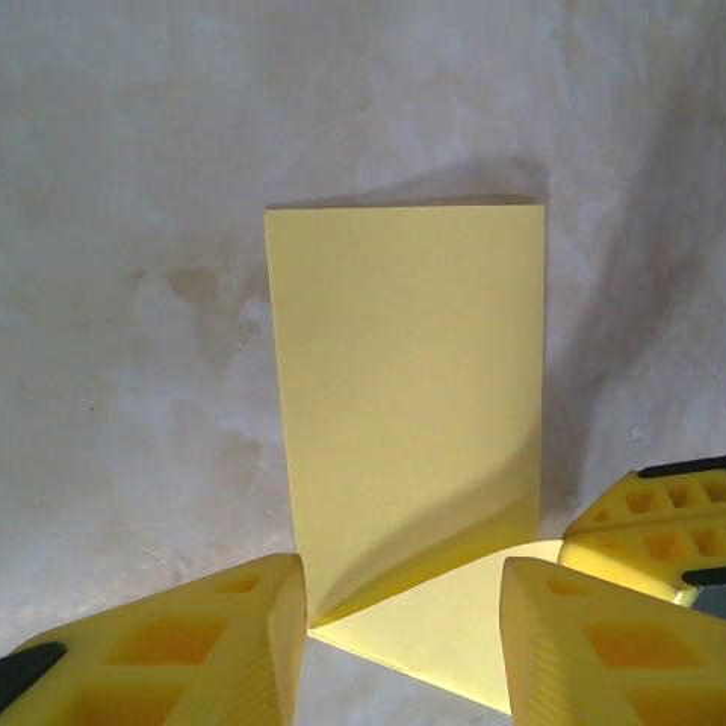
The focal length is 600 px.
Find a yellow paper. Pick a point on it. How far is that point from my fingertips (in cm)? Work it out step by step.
Where the fingertips would meet: pixel (403, 585), depth ≈ 9.4 cm
Yellow paper: pixel (410, 306), depth ≈ 15.7 cm
Forward = object depth - fingertip depth = 15.7 - 9.4 = 6.3 cm
Right of the fingertips ≈ 0.2 cm
Down from the fingertips ≈ -5.0 cm
Distance = √(forward² + right² + down²) = √(6.3² + 0.2² + (-5.0)²) = 8.0 cm
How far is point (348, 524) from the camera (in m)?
0.153
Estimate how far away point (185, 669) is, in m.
0.060
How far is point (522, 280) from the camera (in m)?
0.188
